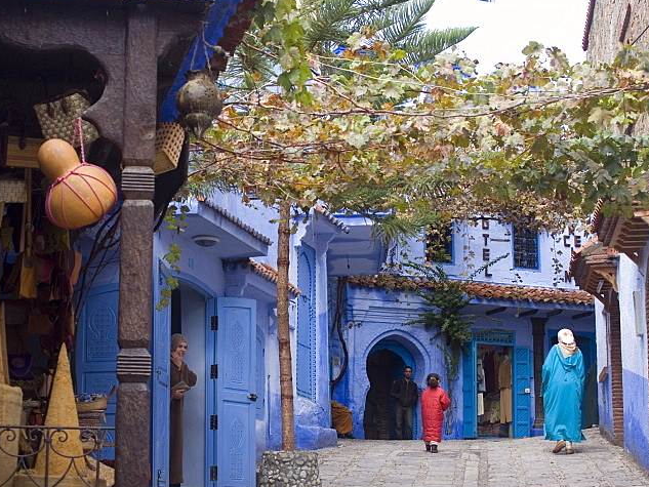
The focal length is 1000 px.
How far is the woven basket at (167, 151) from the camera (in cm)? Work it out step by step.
Edges: (171, 121), (167, 172)
Physical size ~ 28.2 cm
Apparent size = sqrt((171 - 167)**2 + (172 - 121)**2) = 51 px
Depth = focal length * physical size / apparent size = 1000 * 28.2 / 51 = 552.9 cm
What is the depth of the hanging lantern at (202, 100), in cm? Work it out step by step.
Edges: (200, 70), (199, 138)
Physical size ~ 33.2 cm
Apparent size = sqrt((200 - 199)**2 + (138 - 70)**2) = 68 px
Depth = focal length * physical size / apparent size = 1000 * 33.2 / 68 = 488.2 cm
